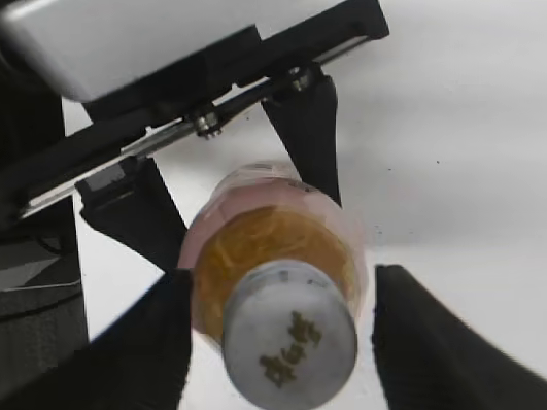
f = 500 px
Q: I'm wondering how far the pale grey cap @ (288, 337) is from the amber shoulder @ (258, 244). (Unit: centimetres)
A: Approx. 3.9 cm
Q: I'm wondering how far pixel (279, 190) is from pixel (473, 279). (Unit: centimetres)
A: Approx. 21.7 cm
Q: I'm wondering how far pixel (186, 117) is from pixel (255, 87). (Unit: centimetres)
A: Approx. 3.1 cm
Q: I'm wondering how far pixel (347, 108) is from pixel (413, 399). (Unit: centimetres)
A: Approx. 24.4 cm
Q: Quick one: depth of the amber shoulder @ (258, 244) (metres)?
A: Approx. 0.142 m
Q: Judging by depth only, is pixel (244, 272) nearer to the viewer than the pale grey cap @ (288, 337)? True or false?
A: False
